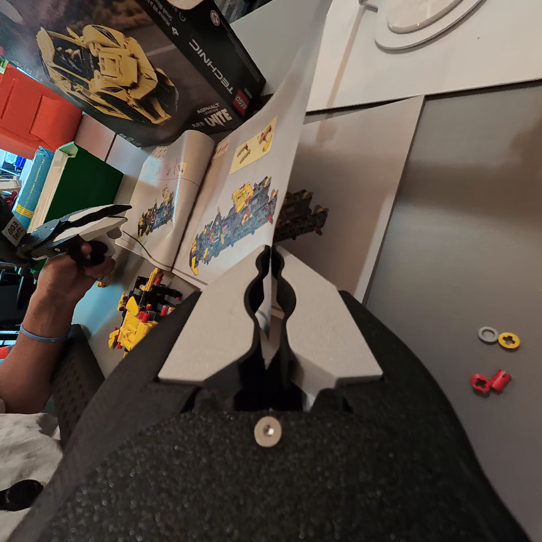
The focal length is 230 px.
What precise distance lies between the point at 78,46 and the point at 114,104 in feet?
0.351

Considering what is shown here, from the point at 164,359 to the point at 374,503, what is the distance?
5.9cm

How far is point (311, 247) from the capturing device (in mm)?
200

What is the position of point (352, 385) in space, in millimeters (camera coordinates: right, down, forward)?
(22, 31, 63)

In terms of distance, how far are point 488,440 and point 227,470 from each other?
143 mm

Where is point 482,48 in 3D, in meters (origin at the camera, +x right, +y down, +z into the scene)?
(0.141, -0.149, 0.155)

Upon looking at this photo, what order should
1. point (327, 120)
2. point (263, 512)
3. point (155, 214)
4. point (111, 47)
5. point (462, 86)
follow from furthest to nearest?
point (155, 214) → point (111, 47) → point (327, 120) → point (462, 86) → point (263, 512)

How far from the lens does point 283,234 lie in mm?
221

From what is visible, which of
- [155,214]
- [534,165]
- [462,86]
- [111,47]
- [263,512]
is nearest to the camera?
[263,512]

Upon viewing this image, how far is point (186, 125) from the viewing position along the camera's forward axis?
1.159ft

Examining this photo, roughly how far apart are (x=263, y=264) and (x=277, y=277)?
0.011 m

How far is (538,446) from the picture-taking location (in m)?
0.105

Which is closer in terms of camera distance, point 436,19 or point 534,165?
point 534,165

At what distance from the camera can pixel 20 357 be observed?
16.23 inches

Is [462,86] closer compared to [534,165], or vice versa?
[534,165]

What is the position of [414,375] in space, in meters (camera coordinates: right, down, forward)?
(0.040, 0.029, 0.064)

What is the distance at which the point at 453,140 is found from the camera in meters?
0.155

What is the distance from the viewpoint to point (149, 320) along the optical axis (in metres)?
0.226

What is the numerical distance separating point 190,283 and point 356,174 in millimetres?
224

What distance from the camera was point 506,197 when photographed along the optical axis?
0.132 meters

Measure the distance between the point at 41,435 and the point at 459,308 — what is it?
0.569 meters

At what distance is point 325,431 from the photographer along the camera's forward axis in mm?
49

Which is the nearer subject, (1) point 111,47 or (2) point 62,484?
(2) point 62,484
